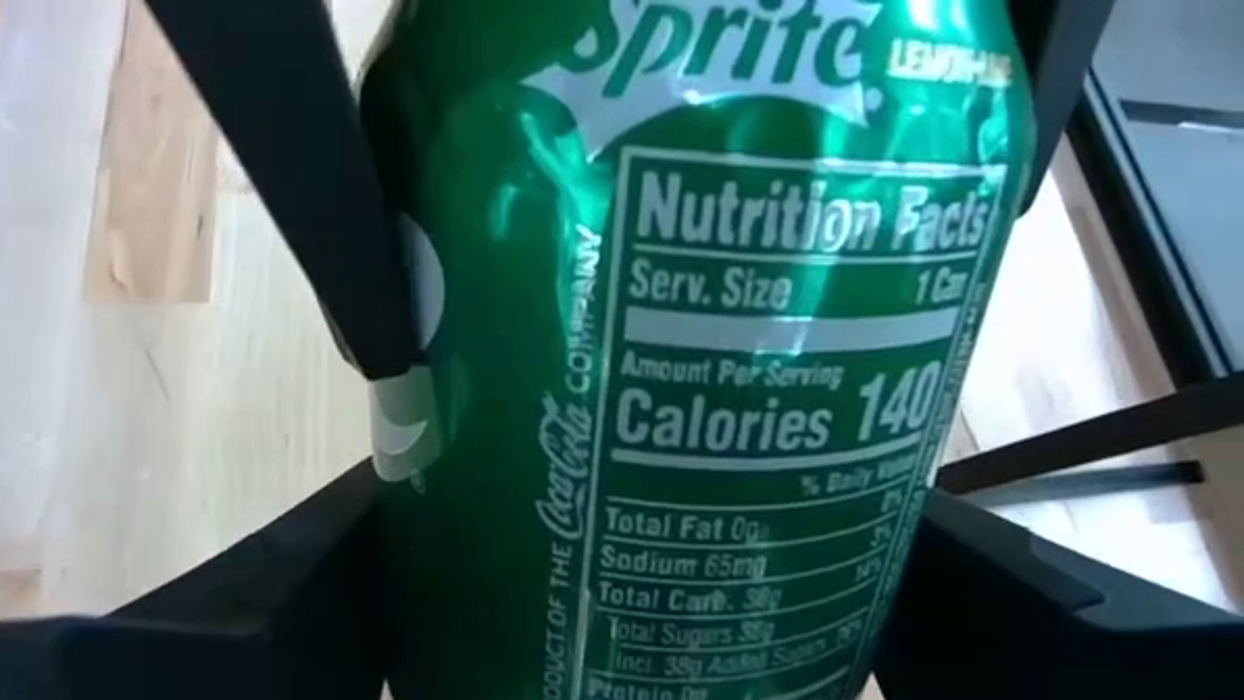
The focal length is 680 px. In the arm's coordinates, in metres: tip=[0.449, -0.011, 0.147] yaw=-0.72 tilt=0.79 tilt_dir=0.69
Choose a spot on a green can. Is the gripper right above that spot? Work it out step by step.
Green can: pixel (705, 180)
Spot straight below the gripper: (638, 485)
Gap right in the image ≈ -0.012 m (measured in the arm's xy plane; from this camera angle, the point appears right of the landing spot)
Gap up in the image ≈ 0.006 m
Image right, in the arm's axes = (cos(yaw), sin(yaw)) = (cos(-0.72), sin(-0.72)) = (0.752, -0.659)
Image up, in the arm's axes = (-sin(yaw), cos(yaw)) = (0.659, 0.752)
Move = gap right × image right + gap up × image up = -0.012 × (0.752, -0.659) + 0.006 × (0.659, 0.752) = (-0.005, 0.012) m
New position = tip + move = (0.449, -0.011) + (-0.005, 0.012) = (0.444, 0.001) m
Length of the move = √((-0.005)² + 0.012²) = 0.013 m
Lined up (within 0.02 m)? 0.013 < 0.02, so yes
